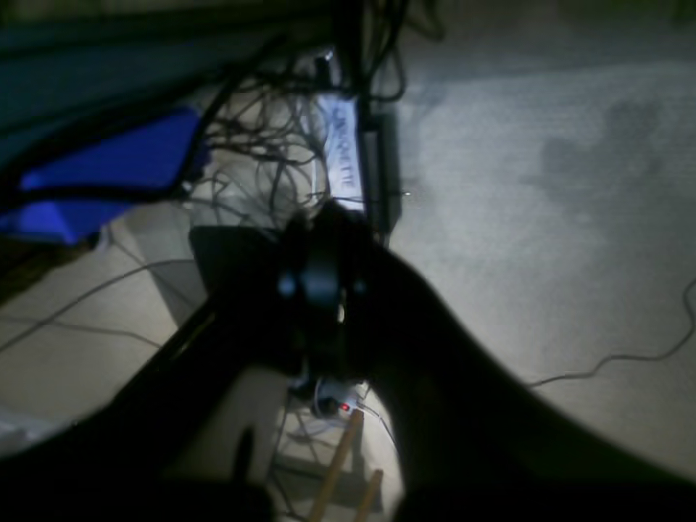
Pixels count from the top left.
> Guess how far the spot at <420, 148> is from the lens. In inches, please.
That's 27.1 in.
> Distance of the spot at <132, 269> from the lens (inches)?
The spot at <132, 269> sits about 41.5 in away.
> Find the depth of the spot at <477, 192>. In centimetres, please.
Roughly 70.1 cm from the viewpoint.
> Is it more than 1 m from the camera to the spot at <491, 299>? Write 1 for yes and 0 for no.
0
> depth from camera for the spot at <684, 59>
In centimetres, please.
52.4 cm.
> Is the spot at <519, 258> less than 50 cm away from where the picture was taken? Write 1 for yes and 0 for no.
0
